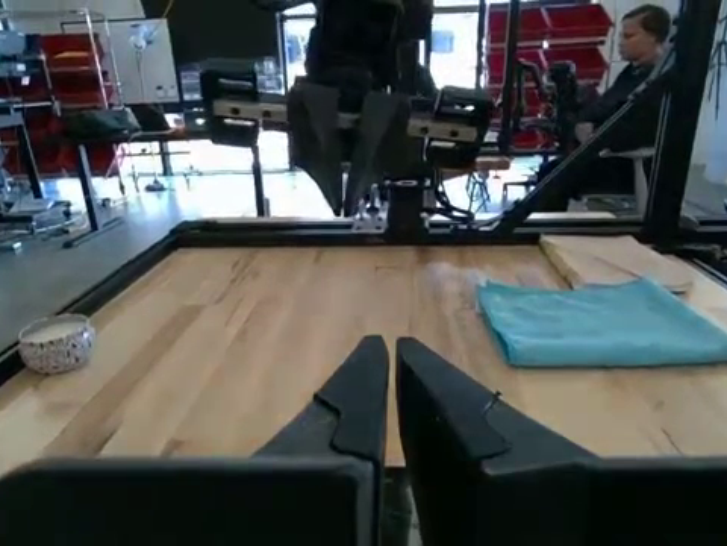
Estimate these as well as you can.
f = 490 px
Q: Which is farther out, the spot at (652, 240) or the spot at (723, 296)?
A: spot at (652, 240)
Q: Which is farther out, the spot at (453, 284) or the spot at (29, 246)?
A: spot at (29, 246)
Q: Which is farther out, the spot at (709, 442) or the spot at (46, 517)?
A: spot at (709, 442)
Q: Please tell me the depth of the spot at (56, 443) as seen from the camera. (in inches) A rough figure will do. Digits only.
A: 14
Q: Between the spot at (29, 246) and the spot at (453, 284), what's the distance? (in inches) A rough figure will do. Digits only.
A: 150
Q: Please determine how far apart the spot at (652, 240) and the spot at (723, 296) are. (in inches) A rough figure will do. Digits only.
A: 8
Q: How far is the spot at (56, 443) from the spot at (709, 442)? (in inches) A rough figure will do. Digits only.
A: 19
